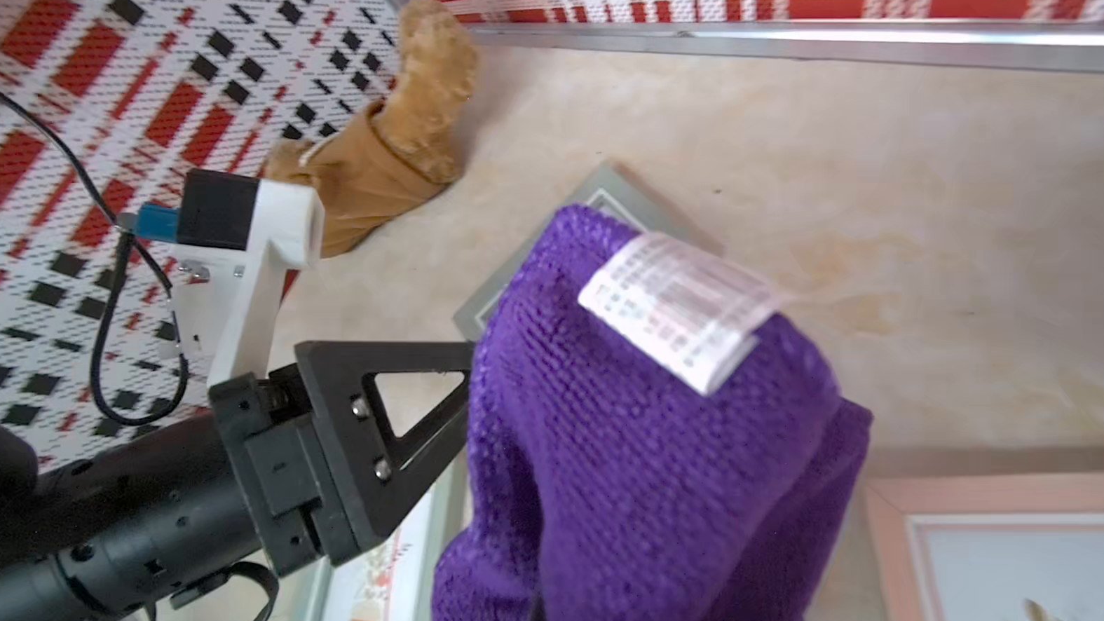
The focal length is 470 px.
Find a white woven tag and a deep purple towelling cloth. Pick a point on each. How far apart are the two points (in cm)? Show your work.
White woven tag: pixel (687, 307), depth: about 6.3 cm
Deep purple towelling cloth: pixel (645, 450), depth: about 6.1 cm
Offset across the image: about 1.8 cm
Depth offset = 6.3 - 6.1 = 0.2 cm
Straight-line distance = sqrt(offset across the image^2 + depth offset^2) = sqrt(1.8^2 + 0.2^2) = 1.8 cm
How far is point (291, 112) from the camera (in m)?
0.598
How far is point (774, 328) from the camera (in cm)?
6.1
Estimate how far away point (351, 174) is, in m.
0.470
